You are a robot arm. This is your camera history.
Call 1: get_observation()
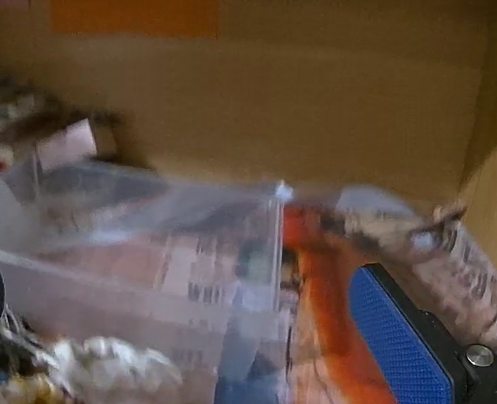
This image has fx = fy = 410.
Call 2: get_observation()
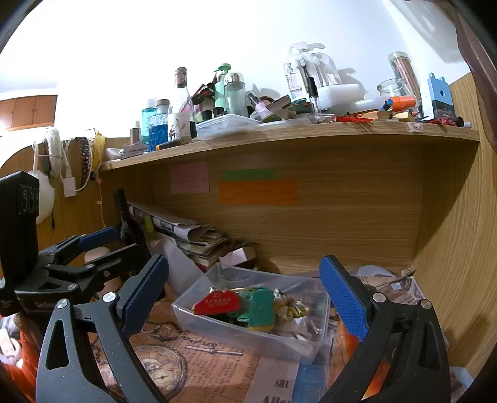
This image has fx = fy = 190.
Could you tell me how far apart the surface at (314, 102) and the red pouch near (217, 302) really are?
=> 328 mm
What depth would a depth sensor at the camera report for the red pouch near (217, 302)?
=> 291 mm
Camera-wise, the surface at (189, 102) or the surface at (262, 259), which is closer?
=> the surface at (189, 102)
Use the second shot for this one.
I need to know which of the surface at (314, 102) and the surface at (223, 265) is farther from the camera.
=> the surface at (223, 265)
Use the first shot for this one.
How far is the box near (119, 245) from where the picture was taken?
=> 395 mm
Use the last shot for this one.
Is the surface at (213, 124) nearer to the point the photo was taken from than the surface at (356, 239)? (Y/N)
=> Y
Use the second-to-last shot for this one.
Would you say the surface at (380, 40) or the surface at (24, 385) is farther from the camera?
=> the surface at (380, 40)
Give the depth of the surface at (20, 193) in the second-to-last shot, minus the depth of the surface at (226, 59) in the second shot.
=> -60 mm
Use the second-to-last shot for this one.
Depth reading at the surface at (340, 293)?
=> 376 mm
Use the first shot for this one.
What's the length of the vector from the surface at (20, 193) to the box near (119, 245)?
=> 113 mm
